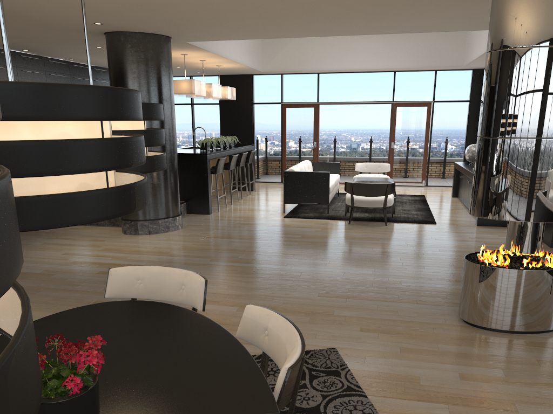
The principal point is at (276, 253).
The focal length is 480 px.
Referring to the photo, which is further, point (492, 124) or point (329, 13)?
point (329, 13)

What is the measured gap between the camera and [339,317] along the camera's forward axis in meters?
4.03

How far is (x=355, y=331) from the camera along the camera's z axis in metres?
3.76

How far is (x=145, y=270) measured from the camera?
273 cm

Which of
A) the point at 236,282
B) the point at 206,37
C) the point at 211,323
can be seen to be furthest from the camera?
the point at 206,37

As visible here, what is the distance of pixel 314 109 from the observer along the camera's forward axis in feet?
39.2

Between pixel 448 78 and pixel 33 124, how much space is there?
11.9m

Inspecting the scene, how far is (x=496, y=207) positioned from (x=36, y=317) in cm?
379

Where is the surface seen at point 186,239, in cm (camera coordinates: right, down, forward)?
(-127, -19, 671)

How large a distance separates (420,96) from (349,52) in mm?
2035

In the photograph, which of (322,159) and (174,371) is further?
(322,159)

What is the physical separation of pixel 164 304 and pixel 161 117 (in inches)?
34.3

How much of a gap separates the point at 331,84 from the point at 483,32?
4.00 metres

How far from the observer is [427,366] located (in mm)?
3229

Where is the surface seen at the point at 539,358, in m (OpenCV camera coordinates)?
(1.84, 0.74, 3.33)

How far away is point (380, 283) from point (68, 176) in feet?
13.8

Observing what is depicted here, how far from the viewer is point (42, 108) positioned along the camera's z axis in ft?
2.75

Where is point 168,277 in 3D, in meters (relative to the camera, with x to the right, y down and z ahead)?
(-0.61, 0.14, 2.68)

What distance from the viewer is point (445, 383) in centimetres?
302

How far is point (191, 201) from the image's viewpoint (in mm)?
8436

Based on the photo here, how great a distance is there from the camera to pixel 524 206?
11.3 ft

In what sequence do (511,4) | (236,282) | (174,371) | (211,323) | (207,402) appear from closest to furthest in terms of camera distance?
(207,402), (174,371), (211,323), (511,4), (236,282)

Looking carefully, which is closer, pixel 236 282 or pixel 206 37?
pixel 236 282
